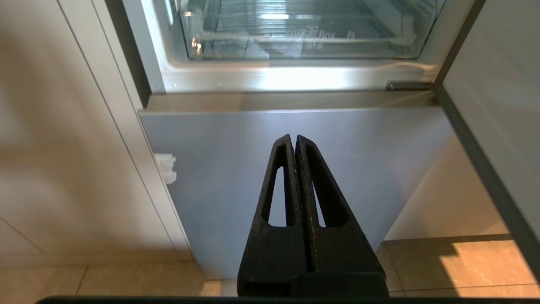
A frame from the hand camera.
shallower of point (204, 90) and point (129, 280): Point (204, 90)
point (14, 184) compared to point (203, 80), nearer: Point (203, 80)
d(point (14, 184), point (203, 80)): 23.4 inches
